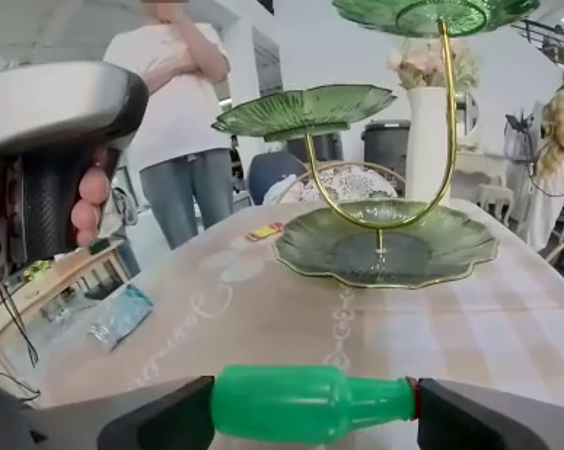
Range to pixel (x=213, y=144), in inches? 32.4
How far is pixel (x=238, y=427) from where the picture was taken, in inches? 2.4
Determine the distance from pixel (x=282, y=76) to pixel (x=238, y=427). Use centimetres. 340.5
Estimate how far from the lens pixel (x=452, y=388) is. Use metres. 0.047
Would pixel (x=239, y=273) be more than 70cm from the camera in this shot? No
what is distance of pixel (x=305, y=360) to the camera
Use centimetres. 14.3
